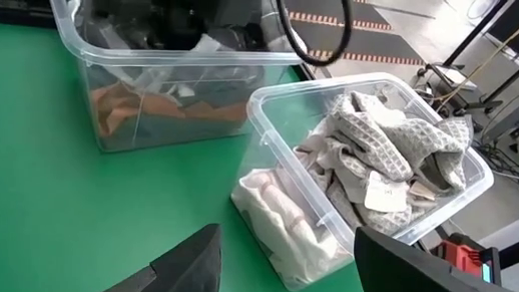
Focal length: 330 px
Query: What's the approach distance from the fingertips to the tag seen at 387,196 in m? Round it.
Result: 0.12
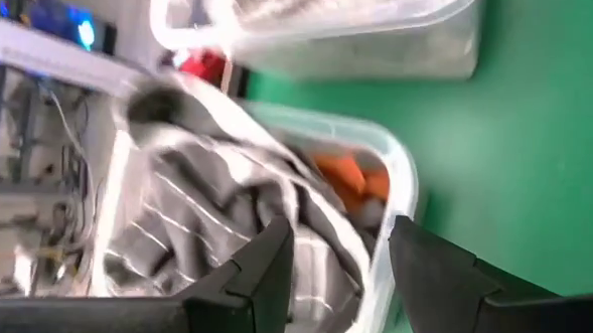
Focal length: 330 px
Query: What's the approach distance from the fingertips to the grey plaid towel seen at 230,179 in m? Round it.
Result: 0.11
